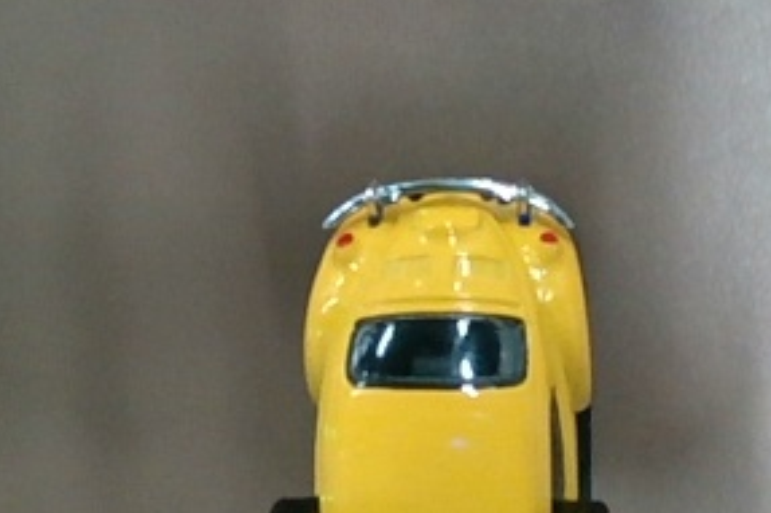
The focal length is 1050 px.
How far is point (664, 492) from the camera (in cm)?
18.0
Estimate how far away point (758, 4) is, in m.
0.17
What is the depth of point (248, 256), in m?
0.18
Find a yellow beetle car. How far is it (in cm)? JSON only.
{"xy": [449, 326], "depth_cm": 14.7}
